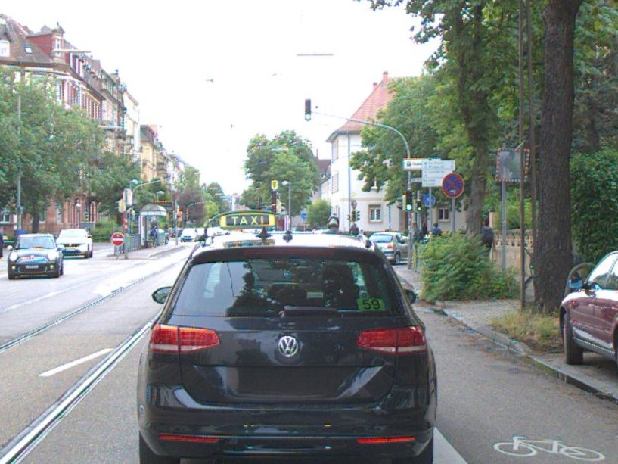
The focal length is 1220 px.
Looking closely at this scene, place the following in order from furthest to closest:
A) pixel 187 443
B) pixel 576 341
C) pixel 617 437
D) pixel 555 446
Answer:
1. pixel 576 341
2. pixel 617 437
3. pixel 555 446
4. pixel 187 443

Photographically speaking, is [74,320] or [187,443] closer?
[187,443]

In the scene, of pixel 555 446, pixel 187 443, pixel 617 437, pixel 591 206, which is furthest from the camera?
pixel 591 206

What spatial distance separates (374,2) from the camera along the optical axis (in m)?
30.9

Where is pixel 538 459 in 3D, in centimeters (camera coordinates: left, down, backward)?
(-155, 147, -833)

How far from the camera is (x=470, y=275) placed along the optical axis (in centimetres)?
2817

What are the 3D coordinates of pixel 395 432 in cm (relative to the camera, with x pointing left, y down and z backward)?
(-46, 100, -641)

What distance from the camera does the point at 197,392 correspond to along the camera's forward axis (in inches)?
251

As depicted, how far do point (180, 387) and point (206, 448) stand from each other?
0.33m

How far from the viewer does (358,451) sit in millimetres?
6507

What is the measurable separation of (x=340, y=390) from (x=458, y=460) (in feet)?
6.50

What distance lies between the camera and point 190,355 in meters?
6.46

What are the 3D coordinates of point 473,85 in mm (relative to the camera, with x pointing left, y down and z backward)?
(-3500, -3000, -26155)

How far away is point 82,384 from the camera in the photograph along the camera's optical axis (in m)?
12.0

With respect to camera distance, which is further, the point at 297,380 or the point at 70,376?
the point at 70,376

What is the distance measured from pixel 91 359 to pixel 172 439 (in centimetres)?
799

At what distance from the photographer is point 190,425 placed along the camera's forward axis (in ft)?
20.8

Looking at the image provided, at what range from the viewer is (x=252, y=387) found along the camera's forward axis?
6410 mm

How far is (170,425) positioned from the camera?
6.37 meters

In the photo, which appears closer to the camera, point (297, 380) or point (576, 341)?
point (297, 380)

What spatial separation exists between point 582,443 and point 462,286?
18.7 meters

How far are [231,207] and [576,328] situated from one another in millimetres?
8439

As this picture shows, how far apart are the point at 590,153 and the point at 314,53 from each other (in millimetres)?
21364
